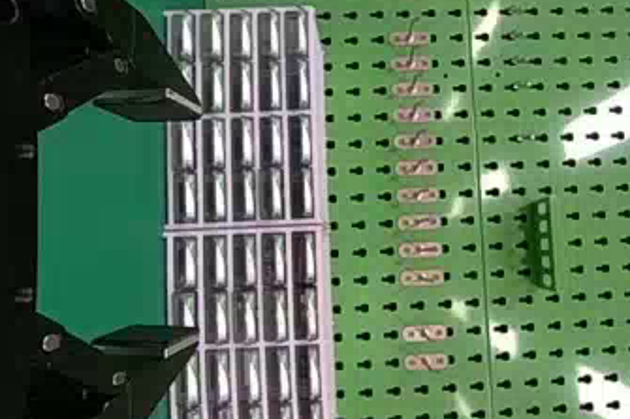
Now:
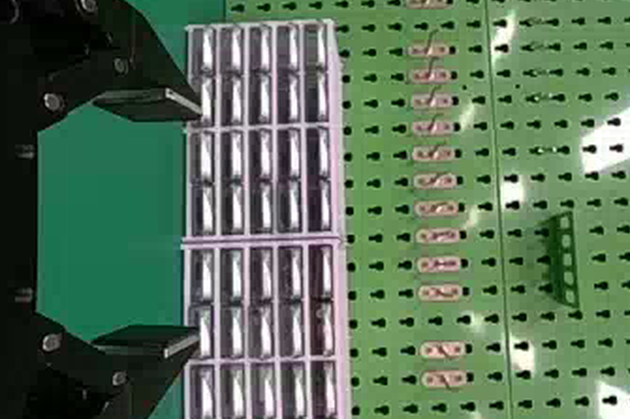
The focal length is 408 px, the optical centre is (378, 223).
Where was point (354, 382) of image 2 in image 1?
[338, 366]
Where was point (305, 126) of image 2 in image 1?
[287, 114]
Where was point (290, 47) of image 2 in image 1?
[271, 34]
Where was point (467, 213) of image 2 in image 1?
[448, 199]
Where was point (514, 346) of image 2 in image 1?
[493, 329]
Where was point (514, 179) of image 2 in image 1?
[494, 166]
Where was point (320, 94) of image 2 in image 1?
[302, 82]
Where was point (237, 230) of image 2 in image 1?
[220, 217]
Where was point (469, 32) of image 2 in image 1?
[450, 21]
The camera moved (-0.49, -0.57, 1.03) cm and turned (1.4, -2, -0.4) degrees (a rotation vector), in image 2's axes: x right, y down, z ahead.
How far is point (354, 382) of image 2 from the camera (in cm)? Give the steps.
Match in image 1: (338, 366)
Lens distortion: small
Corrected for the turn = (338, 366) rotated by (-1.4, 2, 0.4) degrees = (351, 377)
Parallax in y = 377 - 382 = -5 px, too small to triangulate
Estimated depth: about 70.9 cm
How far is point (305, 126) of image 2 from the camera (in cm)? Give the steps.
Match in image 1: (287, 114)
Lens distortion: small
Corrected for the turn = (287, 114) rotated by (-1.4, 2, 0.4) degrees = (303, 125)
Parallax in x = 303 - 305 = -2 px, too small to triangulate
Estimated depth: about 58.9 cm
